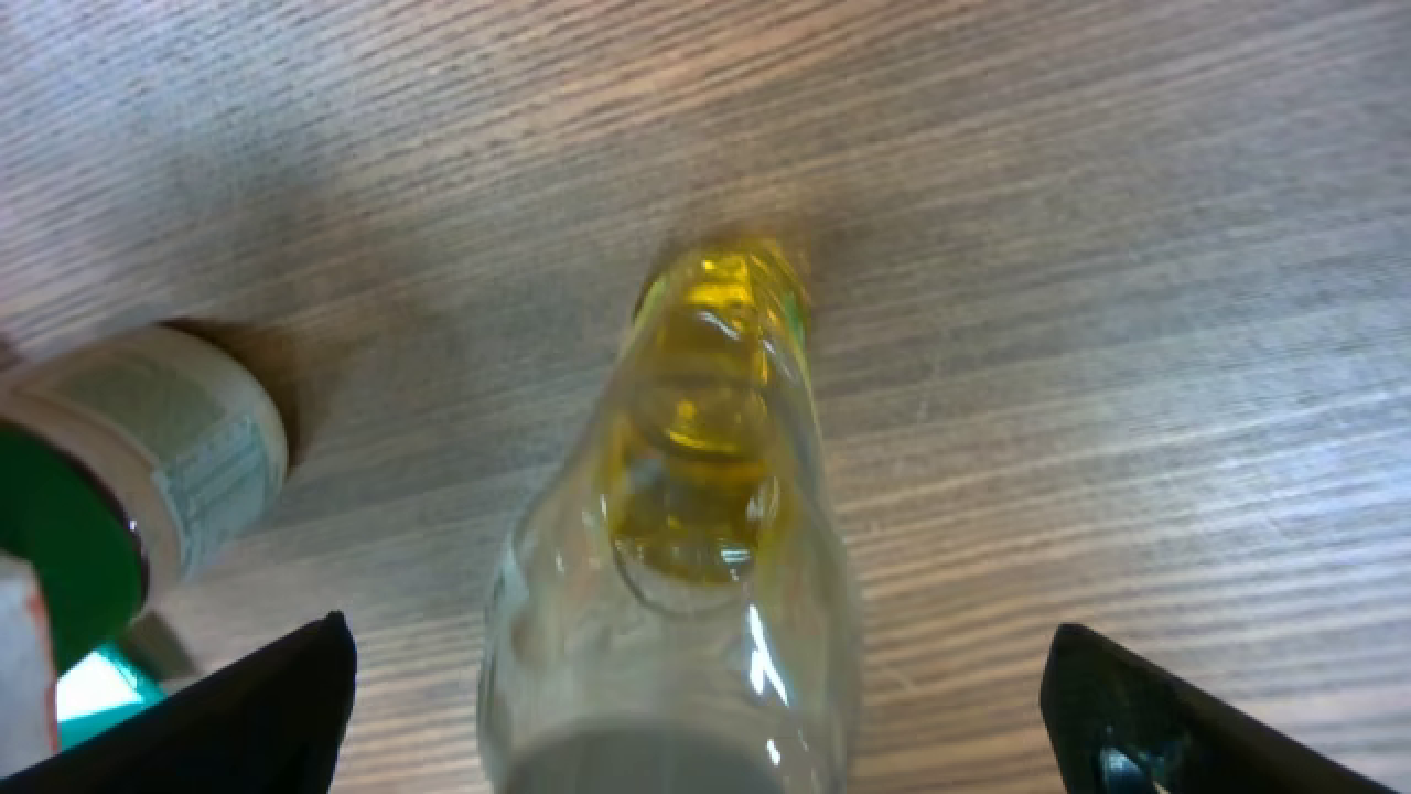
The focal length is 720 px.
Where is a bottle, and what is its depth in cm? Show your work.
Pixel: (144, 448)
Edges: (79, 350), (183, 579)
Apparent size = sqrt((183 - 79)**2 + (579 - 350)**2) = 252 px
Actual size ~ 6.3 cm
Distance from the camera = focal length * actual size / apparent size = 720 * 6.3 / 252 = 18.0 cm
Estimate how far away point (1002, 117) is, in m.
0.167
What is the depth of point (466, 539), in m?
0.231
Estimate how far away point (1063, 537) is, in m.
0.211
